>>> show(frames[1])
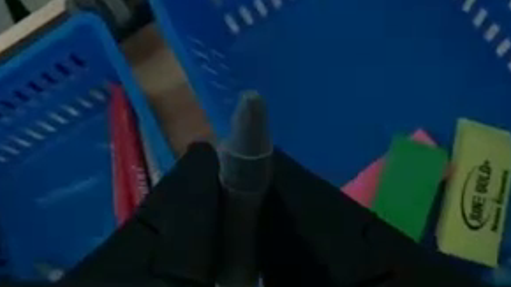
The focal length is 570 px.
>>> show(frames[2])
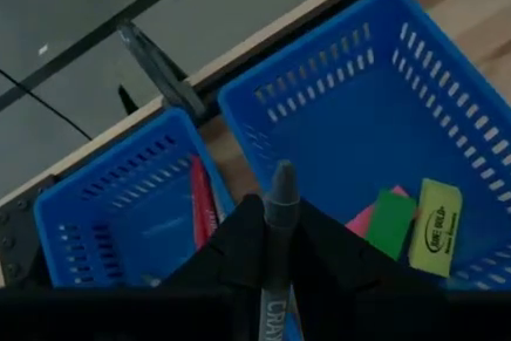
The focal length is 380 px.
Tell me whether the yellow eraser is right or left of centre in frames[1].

right

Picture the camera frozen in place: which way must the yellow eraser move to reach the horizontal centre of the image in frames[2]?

left

